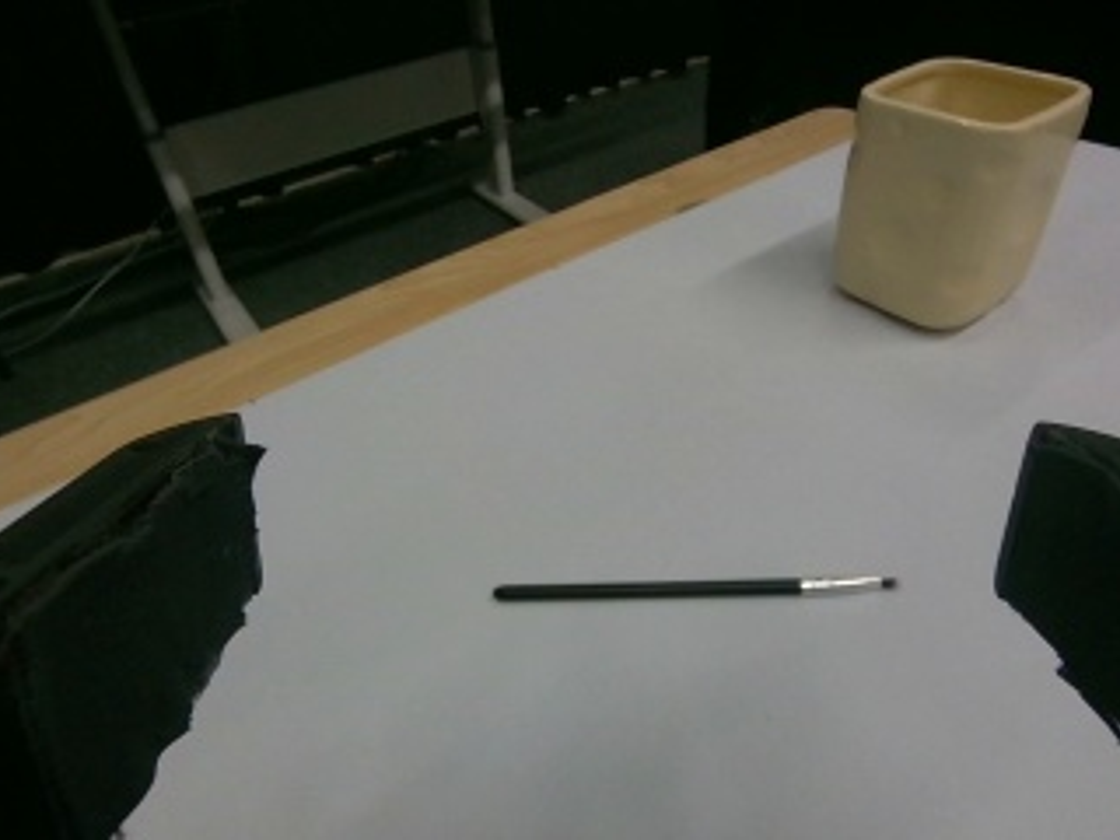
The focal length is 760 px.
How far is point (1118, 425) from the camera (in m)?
0.339
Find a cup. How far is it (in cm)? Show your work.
Position in the image: (918, 243)
Edge pixels: (925, 328), (983, 61)
Size in pixels = sqrt((983 - 925)^2 + (328 - 61)^2) = 273 px
Physical size: about 14.0 cm
Distance from the camera = focal length * physical size / size in pixels = 760 * 14.0 / 273 = 39.0 cm
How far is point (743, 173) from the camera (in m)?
0.619
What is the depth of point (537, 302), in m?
0.453
